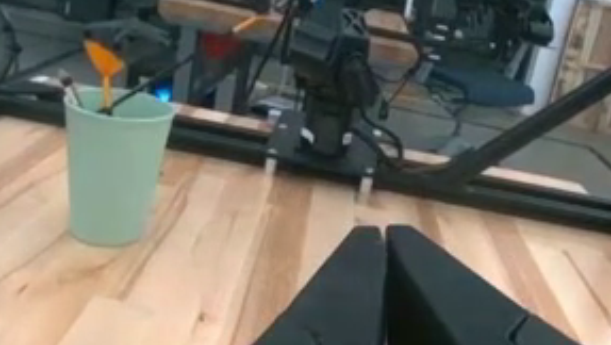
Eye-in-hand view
(1) Camera-wise, the surface at (258, 175) or the surface at (211, 263), which is closer?
Solution: Pretty sure it's the surface at (211, 263).
(2) I want to know how far the surface at (179, 188) is from the camera.
Solution: Roughly 66.9 centimetres from the viewpoint.
(3) how far away is the surface at (284, 148) from the camera in this shot
Solution: It's roughly 75.8 centimetres from the lens.
(4) Looking at this photo, what's the depth of the surface at (56, 269)?
Solution: 49.2 centimetres, roughly.
